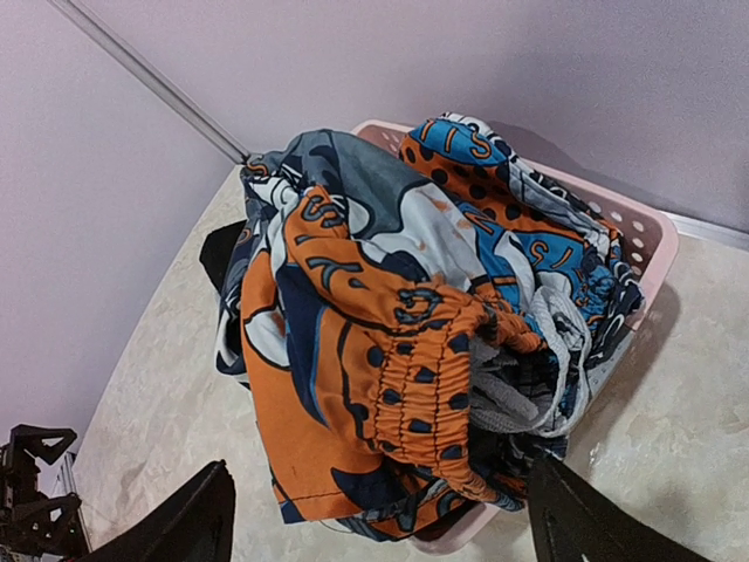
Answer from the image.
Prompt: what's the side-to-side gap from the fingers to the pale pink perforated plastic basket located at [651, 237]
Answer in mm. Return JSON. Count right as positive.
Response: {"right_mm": 151}

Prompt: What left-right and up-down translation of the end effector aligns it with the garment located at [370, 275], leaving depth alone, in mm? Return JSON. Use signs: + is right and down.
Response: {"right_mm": -3, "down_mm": -31}

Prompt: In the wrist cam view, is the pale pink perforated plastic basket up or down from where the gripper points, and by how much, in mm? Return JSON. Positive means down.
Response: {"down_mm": -31}

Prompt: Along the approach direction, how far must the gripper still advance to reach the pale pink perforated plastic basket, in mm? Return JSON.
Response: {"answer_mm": 113}

